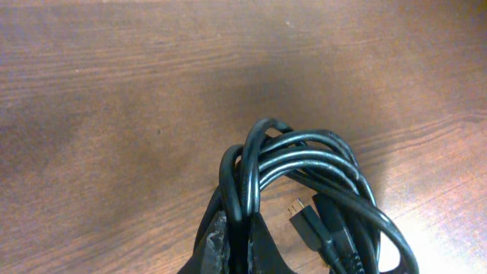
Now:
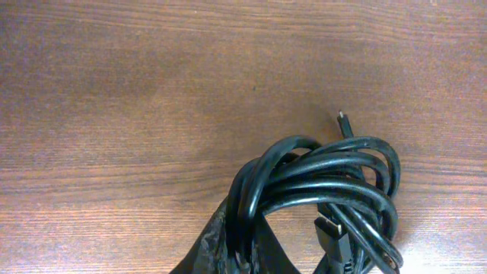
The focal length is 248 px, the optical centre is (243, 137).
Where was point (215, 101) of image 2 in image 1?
[121, 155]
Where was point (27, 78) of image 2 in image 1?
out of view
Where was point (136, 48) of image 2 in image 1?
[10, 122]
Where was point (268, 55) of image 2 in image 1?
[164, 97]
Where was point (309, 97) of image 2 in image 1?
[214, 126]
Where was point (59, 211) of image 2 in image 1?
out of view
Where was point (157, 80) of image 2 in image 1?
[46, 150]
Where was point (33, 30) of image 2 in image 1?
out of view
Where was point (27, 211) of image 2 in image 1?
out of view
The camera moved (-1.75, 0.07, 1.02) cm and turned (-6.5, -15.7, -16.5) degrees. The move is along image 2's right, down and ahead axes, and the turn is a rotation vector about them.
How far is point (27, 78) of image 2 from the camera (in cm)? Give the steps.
In image 1: out of view, so can't triangulate
Depth by eye: about 22.9 cm
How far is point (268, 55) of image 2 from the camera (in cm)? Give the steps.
In image 1: (164, 97)
Lens distortion: small
Corrected for the turn = (164, 97) rotated by (6.5, 15.7, 16.5) degrees = (251, 59)
Parallax in x = 251 - 268 = -17 px
Pixels from centre = 251 - 243 = 8 px
Depth = (focal length * move right - pixels from centre * move ahead) / parallax = (248 * (-1.75) - 8 * 1.02) / (-17) = (-434 - 8.16) / (-17) = -442.16 / (-17) = 26.0 cm
